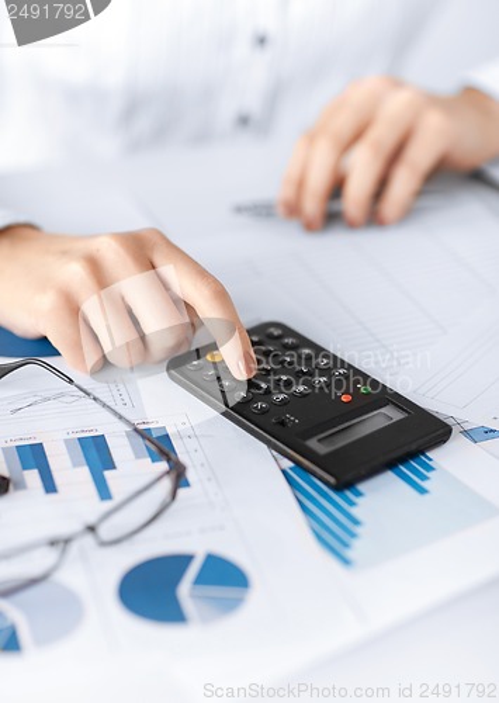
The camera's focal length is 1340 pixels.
Find the distance between the calculator display screen and the camera. (in cm) Just the number. 60.4
Report the depth value at the calculator. (in cm) Just the number. 61.7
Taking 60 centimeters as the threshold, is the surface at (385, 203) beyond it from the camera? Write 1 for yes and 0 for no. 1
What's the depth of the surface at (75, 602) in this frame, in cm? Just the number. 51.7
Of the surface at (52, 527) and the surface at (225, 324), is the latter farther from the camera? Write 1 for yes and 0 for no. 1
how far between the calculator @ (311, 407) and the calculator display screen @ (356, 429)
(in cm) Just the number. 2.6
distance the surface at (385, 203) and the surface at (75, 602)
(in cm) Just the number. 42.1
What's the as-the-crow-flies distance from the surface at (225, 324) to the surface at (52, 527), in cm? Just the number. 14.8
